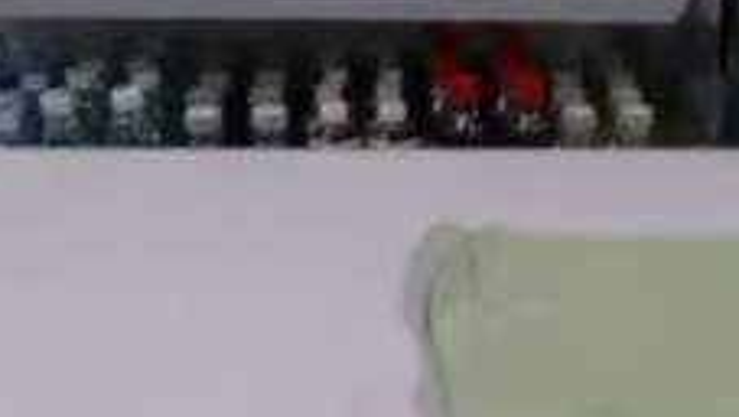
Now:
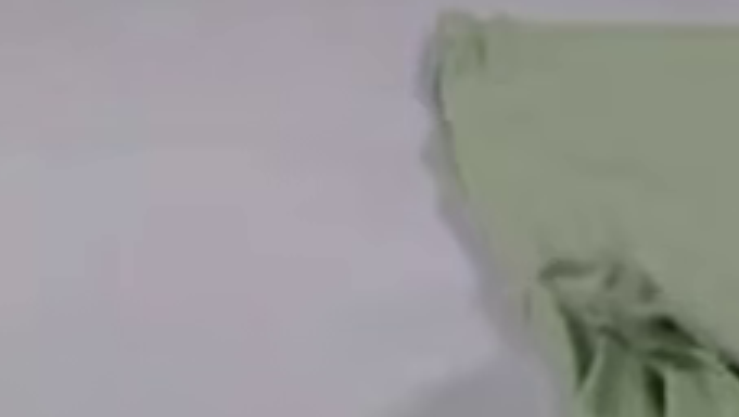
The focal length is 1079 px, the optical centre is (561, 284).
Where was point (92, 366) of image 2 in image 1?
out of view
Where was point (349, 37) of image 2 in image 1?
[333, 251]
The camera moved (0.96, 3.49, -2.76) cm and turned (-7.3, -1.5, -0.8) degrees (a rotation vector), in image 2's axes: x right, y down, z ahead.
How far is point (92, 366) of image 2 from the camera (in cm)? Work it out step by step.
Match in image 1: out of view, so can't triangulate
Depth ≈ 27.8 cm
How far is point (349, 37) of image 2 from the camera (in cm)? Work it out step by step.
Match in image 1: (333, 251)
Lens distortion: small
Without the rotation = (333, 251) rotated by (7.3, 1.5, 0.8) degrees = (361, 110)
Shift in y = 110 - 37 = 73 px
Pixels from centre = 110 - 284 = -174 px
Depth = (focal length * move down - pixels from centre * move ahead) / shift = (1079 * 3.49 - (-174) * (-2.76)) / 73 = (3765.71 - 480.24) / 73 = 3285.47 / 73 = 45.0 cm
